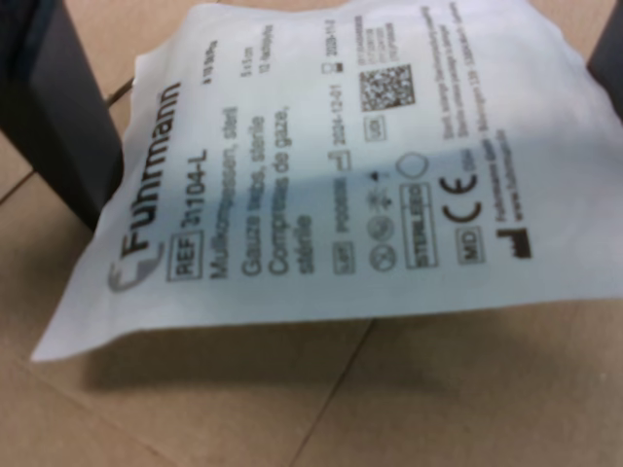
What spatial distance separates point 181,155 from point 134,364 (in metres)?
0.035

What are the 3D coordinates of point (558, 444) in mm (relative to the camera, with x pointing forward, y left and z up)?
(96, -38, -33)

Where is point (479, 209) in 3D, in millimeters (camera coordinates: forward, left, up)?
(90, -25, 3)

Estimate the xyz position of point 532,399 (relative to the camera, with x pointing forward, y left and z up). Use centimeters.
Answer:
(10.0, -3.6, -2.8)

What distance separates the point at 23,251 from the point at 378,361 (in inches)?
2.62

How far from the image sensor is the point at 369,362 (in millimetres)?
102

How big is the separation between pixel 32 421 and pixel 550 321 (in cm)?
8.8

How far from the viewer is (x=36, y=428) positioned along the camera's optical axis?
0.093 m

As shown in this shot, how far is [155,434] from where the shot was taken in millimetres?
93

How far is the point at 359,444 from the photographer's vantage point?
94 mm

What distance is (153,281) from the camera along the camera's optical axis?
90 millimetres

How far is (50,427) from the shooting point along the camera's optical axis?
0.093m

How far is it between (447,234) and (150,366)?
0.172 feet

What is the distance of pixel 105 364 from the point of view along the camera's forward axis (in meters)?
0.099

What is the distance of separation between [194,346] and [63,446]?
0.024 m

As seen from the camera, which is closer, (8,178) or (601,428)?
(601,428)

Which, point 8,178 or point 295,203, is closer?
point 295,203

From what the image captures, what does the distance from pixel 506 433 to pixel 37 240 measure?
8.8 cm

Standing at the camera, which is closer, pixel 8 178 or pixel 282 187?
pixel 282 187

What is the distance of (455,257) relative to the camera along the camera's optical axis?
8.8cm

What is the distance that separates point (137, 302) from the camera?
8.9cm
